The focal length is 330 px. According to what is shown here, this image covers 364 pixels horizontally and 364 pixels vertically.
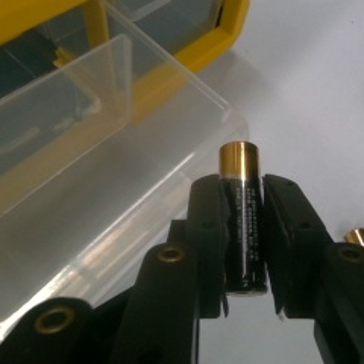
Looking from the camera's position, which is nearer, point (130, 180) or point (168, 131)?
point (130, 180)

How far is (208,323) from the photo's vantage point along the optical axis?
0.200 metres

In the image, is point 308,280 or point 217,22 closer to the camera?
point 308,280

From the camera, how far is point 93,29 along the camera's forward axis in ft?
0.596

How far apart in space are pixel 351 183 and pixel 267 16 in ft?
0.642

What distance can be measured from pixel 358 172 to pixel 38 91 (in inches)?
9.41

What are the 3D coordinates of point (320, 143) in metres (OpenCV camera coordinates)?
(0.118, -0.033, 0.269)

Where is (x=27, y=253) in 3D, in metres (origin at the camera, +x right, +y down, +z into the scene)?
(-0.092, 0.044, 0.207)

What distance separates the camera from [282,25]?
0.328m

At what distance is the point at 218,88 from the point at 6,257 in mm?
200

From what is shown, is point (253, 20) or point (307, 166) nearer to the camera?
point (307, 166)

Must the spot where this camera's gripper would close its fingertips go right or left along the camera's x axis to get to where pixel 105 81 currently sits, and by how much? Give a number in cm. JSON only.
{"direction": "left", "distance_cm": 6.7}

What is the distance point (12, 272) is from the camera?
0.202 meters

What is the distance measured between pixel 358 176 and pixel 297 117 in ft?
0.233

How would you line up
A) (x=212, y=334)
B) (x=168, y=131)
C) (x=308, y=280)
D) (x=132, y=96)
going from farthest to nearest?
(x=168, y=131), (x=132, y=96), (x=212, y=334), (x=308, y=280)

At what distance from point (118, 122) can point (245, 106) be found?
10.6 cm

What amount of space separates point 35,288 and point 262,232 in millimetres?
161

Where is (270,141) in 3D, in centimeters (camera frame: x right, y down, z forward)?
(7.3, -3.3, 26.3)

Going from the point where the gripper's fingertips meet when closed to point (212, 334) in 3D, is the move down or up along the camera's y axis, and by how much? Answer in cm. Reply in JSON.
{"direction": "down", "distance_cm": 8.5}

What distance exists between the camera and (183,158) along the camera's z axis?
0.805ft

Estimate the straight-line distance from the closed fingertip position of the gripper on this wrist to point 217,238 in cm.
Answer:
4.7

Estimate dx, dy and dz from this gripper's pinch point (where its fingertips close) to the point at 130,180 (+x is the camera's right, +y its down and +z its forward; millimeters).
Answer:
(-56, -9, 123)

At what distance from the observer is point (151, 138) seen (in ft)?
0.826

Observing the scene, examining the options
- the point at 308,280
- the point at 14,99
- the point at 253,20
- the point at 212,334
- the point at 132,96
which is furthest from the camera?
the point at 253,20

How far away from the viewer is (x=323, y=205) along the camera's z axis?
243mm

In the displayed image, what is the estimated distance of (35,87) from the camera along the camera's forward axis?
0.577ft

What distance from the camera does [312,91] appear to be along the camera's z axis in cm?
29.3
